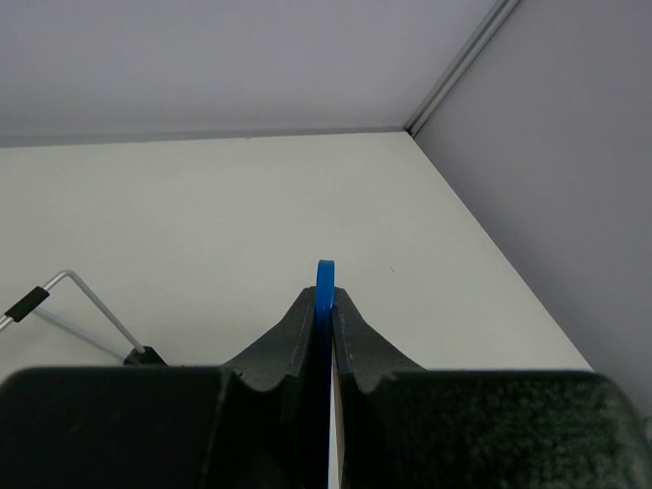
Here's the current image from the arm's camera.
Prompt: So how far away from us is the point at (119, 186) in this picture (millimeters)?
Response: 487 millimeters or so.

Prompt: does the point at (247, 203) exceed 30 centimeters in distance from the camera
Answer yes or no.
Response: yes

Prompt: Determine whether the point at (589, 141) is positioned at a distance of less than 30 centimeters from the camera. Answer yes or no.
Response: no

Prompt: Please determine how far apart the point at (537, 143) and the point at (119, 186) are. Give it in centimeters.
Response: Best guess: 71.9 centimeters.

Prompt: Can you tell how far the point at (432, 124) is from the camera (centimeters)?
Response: The point at (432, 124) sits about 92.4 centimeters away.

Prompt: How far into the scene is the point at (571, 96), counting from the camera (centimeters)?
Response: 70.1 centimeters from the camera.

